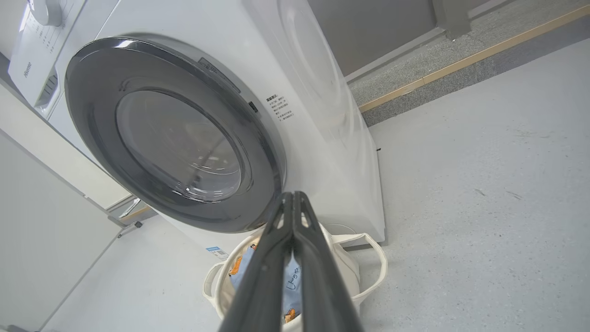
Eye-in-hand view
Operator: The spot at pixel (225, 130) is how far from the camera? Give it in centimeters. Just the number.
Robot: 42.1
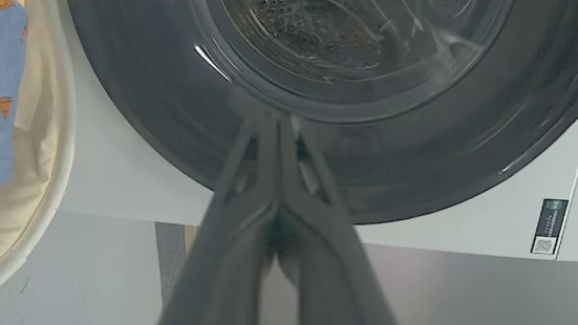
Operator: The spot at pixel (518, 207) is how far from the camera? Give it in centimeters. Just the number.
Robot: 55.0
